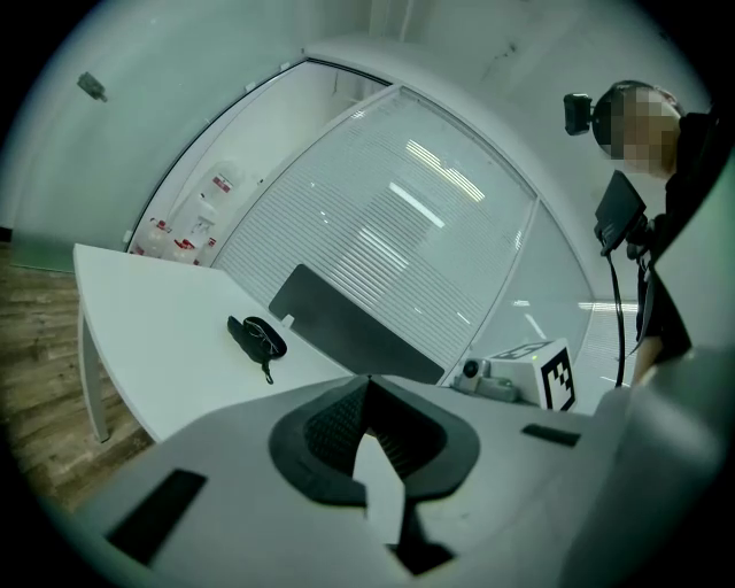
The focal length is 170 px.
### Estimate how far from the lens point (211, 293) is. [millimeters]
I'd estimate 406 millimeters.

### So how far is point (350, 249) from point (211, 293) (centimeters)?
The distance is about 49.1 centimeters.

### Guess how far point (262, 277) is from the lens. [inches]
24.5 inches.

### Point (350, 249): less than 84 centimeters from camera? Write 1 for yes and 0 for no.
1

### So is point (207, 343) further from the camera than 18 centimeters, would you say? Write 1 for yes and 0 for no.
1

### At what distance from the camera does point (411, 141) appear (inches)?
27.3 inches.

